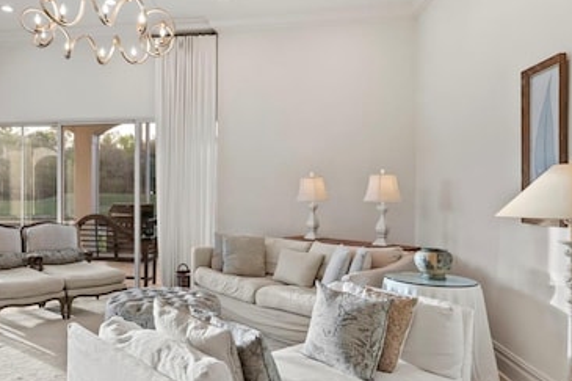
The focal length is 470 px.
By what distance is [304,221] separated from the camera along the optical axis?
5653 mm

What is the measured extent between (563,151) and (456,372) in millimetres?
1386

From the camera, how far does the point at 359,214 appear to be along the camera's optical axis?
5.60 metres

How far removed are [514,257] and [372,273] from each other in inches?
38.5

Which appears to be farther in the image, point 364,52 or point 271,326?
point 364,52

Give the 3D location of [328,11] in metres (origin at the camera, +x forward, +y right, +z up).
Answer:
(5.53, 0.44, 2.01)

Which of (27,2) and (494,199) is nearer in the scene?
(494,199)

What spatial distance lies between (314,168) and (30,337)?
3.46m

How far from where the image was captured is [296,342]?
3942 millimetres

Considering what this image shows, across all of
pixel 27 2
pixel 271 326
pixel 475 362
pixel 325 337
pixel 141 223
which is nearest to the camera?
pixel 325 337

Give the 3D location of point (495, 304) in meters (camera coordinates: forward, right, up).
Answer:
(3.73, 1.50, -0.84)

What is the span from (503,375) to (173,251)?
3.64 m

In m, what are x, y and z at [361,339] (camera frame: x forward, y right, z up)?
(2.34, 0.34, -0.71)

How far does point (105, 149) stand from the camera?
5.96 metres

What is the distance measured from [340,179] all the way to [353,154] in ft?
1.04

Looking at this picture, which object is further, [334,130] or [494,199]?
[334,130]

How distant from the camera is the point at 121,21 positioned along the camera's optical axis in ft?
18.4

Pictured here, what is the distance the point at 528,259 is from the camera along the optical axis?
328 centimetres

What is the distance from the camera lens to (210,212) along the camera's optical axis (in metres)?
5.67

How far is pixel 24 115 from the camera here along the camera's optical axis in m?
5.79

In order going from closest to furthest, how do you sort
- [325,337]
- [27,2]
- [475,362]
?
[325,337] → [475,362] → [27,2]

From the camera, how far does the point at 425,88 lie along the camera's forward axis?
17.2ft

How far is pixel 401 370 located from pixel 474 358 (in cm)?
108
